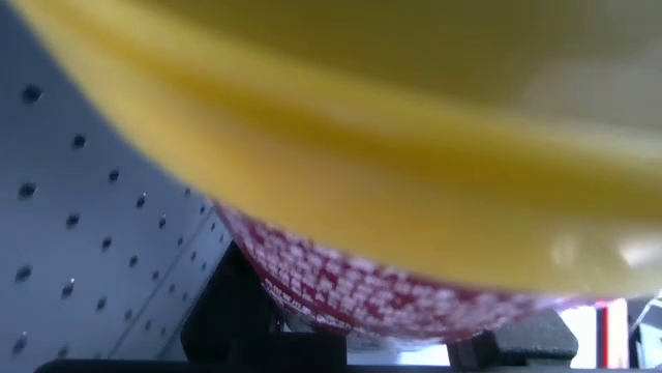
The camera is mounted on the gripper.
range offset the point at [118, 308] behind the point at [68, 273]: 0.037 m.
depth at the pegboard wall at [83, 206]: 0.143 m.
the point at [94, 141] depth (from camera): 0.137 m.
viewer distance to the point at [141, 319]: 0.205 m.
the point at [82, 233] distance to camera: 0.147 m.
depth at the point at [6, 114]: 0.106 m.
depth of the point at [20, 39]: 0.103 m.
